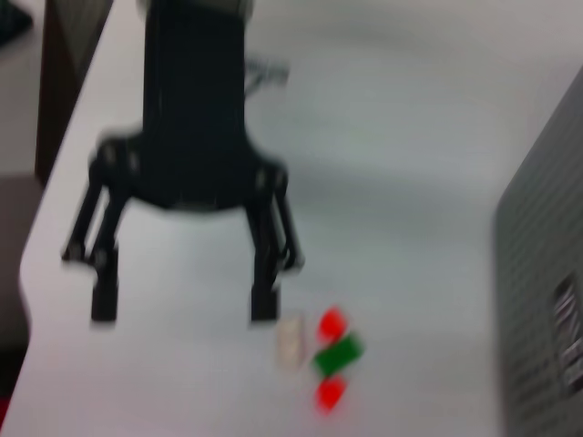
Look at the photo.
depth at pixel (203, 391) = 37 cm
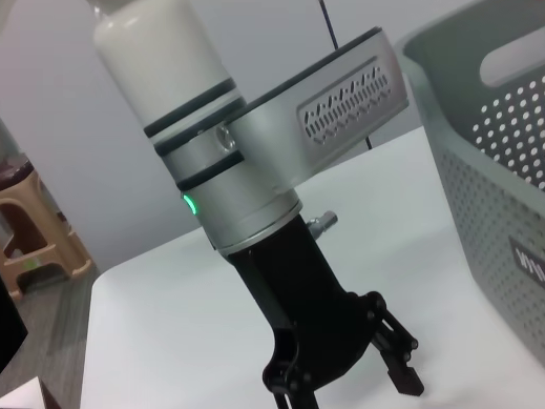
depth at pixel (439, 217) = 59 cm
